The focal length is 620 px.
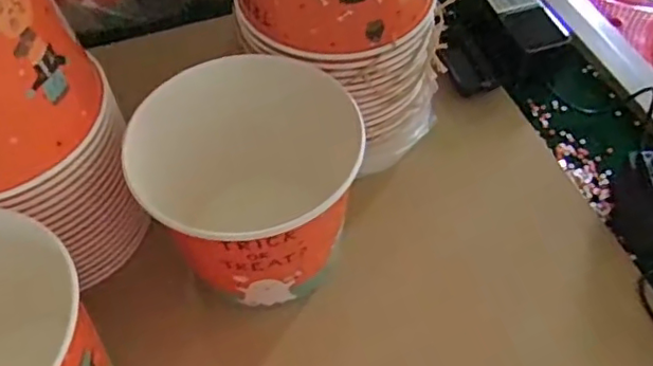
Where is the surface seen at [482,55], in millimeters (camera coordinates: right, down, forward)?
(164, -134, 652)

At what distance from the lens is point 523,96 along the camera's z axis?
642 millimetres

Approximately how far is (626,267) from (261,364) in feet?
1.013

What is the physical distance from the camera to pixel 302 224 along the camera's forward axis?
1.316 feet

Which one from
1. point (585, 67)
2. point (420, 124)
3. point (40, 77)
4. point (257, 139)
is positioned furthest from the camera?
point (585, 67)

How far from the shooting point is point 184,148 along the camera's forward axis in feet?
1.629

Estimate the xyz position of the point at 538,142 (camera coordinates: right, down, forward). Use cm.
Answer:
(20.6, -4.0, 60.2)

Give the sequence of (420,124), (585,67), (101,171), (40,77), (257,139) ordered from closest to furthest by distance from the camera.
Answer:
(40,77), (101,171), (257,139), (420,124), (585,67)

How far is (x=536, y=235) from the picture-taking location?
53.1 centimetres

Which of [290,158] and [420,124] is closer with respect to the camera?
[290,158]

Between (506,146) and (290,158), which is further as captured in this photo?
(506,146)

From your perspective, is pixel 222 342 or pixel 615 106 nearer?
pixel 222 342

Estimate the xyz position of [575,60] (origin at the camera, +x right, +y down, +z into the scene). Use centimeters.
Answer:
(26.3, -12.9, 65.5)

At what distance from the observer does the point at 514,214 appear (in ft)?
1.796

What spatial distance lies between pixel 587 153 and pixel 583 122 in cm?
3.7

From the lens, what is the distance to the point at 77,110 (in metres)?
0.421

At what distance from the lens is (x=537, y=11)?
2.169 feet

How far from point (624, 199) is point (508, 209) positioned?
0.097 meters

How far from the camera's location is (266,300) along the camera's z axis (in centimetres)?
49.1

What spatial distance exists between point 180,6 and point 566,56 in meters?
0.436

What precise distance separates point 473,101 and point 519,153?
0.245ft

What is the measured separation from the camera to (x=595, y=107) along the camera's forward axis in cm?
62.6

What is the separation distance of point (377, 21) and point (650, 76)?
13.87 inches
